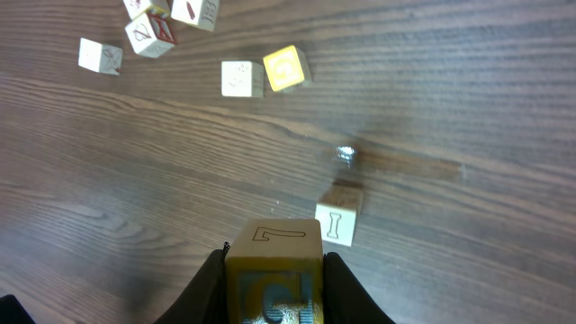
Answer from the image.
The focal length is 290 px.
[request] If this photo were rotated 180 degrees, which side would the pale cube located at (150, 36) be on, right or left?
[reply] Right
[request] If the pale cube located at (150, 36) and the yellow cube located at (284, 62) are sorted by x with reverse=True, which ends up last, the yellow cube located at (284, 62) or the pale cube located at (150, 36)?
[reply] The pale cube
